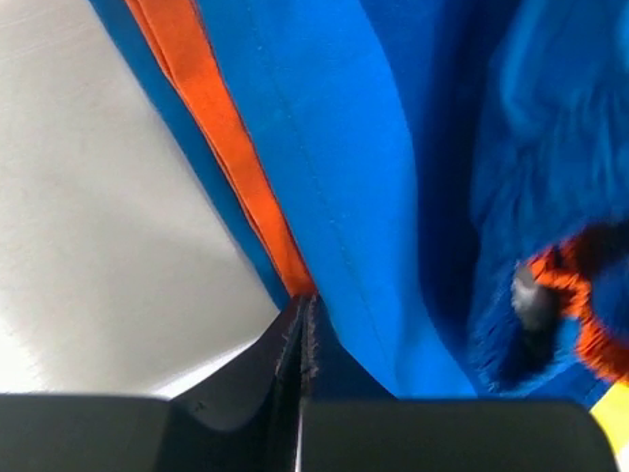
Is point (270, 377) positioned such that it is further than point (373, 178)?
No

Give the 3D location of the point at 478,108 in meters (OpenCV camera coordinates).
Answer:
(0.042, -0.033, 0.136)

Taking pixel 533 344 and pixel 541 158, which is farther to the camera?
pixel 533 344

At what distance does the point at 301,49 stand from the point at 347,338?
78 millimetres

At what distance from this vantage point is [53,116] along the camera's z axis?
0.345 ft

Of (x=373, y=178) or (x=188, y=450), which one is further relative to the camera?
(x=373, y=178)

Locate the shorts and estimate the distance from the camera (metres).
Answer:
(366,119), 0.125 metres

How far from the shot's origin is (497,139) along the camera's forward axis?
11.7cm

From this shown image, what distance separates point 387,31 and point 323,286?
0.064m

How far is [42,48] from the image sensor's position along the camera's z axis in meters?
0.100

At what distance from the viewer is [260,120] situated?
0.116 m

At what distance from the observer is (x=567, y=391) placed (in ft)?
0.645

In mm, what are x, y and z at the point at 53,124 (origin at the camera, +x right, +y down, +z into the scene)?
(-51, -22, 106)

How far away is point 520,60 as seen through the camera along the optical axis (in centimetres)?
11.1

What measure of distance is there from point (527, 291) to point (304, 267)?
64 mm

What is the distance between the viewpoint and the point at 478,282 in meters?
0.132

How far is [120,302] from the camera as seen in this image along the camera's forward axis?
12.4cm
